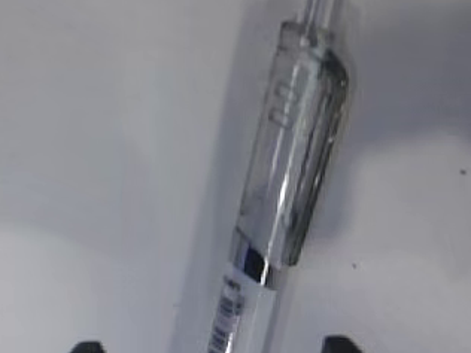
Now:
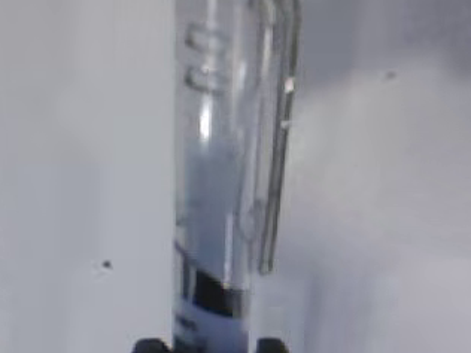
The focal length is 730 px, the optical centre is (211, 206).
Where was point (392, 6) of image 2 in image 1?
[464, 108]
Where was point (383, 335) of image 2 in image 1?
out of view
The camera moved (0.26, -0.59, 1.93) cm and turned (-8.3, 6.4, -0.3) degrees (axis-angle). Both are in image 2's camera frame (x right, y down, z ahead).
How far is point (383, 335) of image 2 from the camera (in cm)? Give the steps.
Same point in image 1: out of view, so can't triangulate
Depth ≈ 15.5 cm
